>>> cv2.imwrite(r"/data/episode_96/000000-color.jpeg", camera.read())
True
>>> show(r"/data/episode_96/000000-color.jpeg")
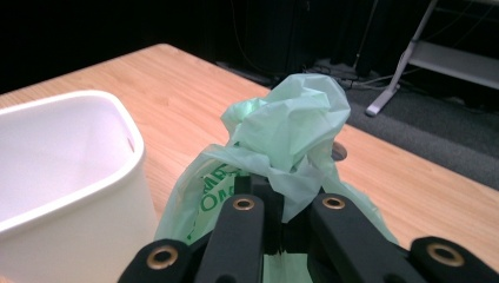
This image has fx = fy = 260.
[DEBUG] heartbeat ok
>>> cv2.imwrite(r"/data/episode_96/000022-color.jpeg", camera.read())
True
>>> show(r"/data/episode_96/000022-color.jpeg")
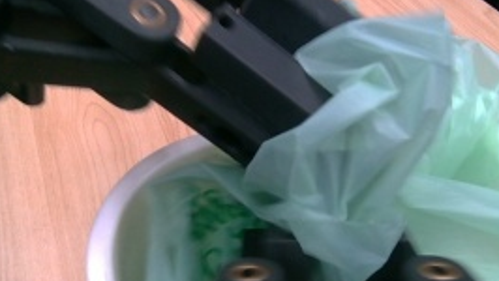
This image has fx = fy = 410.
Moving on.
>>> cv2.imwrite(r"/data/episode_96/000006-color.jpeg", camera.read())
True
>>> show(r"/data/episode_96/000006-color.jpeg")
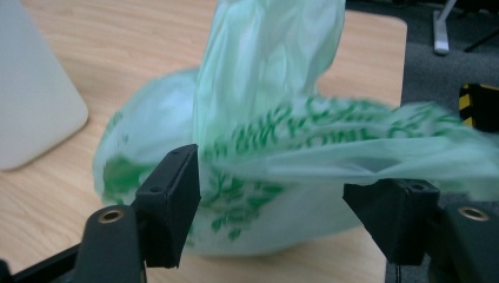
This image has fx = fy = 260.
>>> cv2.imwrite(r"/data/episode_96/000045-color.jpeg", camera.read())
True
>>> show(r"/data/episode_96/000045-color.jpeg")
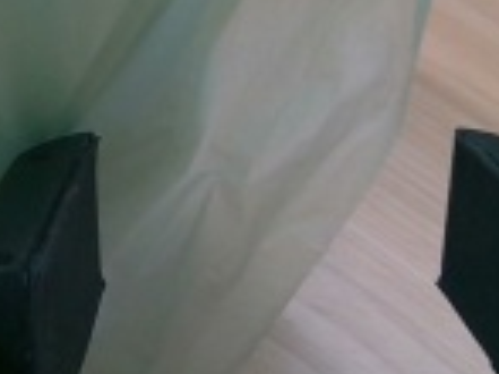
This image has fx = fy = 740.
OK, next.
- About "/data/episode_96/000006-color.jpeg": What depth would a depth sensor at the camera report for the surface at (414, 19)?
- 1.7 m
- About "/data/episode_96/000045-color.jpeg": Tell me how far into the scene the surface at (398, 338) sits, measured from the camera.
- 0.2 m
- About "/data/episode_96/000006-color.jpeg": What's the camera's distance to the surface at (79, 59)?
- 0.4 m
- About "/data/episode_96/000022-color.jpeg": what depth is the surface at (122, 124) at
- 0.3 m
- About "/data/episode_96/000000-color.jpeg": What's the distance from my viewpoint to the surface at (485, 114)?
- 1.7 m
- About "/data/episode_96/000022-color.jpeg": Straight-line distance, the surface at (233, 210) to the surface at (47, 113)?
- 0.3 m
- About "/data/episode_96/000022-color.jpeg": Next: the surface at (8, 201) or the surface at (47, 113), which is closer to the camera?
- The surface at (8, 201)
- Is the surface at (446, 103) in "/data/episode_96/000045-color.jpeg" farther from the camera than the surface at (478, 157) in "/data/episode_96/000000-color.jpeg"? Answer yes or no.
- No
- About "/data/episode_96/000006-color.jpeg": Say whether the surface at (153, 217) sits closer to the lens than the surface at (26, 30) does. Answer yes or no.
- Yes
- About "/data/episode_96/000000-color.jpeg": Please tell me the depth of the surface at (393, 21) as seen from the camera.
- 1.7 m
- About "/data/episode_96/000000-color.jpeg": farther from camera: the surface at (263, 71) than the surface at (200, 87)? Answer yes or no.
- Yes
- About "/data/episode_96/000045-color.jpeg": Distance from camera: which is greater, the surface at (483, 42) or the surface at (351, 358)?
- The surface at (483, 42)
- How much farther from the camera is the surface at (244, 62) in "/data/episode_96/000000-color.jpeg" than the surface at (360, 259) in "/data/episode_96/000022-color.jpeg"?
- 1.6 m
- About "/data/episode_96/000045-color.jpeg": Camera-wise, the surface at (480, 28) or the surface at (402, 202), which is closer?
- The surface at (402, 202)
